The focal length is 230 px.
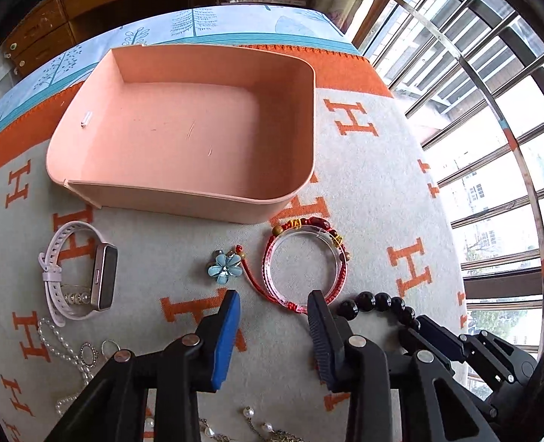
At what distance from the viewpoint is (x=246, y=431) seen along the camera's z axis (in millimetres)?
116

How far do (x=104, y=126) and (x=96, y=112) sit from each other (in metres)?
0.02

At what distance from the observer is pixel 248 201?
0.11 m

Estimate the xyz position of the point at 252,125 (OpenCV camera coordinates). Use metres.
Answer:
(-0.016, -0.077, 0.174)

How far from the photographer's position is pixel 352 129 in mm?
197

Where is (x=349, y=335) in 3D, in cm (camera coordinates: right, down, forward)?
(2.9, 4.1, 7.4)

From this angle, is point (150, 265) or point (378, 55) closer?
point (150, 265)

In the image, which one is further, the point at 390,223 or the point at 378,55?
the point at 378,55

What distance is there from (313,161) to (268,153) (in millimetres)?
57

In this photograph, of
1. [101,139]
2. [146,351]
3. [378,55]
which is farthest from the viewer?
[378,55]

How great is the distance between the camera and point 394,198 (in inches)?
7.36

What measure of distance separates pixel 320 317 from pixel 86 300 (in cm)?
14.7

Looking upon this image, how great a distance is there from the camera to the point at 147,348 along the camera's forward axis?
12.1 centimetres

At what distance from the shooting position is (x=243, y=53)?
0.471ft

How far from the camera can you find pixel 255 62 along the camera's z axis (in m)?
0.15

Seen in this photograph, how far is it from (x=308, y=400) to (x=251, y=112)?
0.754ft

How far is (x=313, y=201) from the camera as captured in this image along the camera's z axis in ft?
0.56

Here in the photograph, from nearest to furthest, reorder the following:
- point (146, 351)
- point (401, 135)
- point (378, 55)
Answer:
point (146, 351) → point (401, 135) → point (378, 55)

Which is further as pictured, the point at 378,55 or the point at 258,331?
the point at 378,55

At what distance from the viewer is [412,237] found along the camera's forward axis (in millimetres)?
181

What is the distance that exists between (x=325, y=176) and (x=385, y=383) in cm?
15.3

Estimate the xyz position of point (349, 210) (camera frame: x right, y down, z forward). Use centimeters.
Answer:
(6.0, -0.9, 17.4)

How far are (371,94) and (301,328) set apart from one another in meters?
0.25
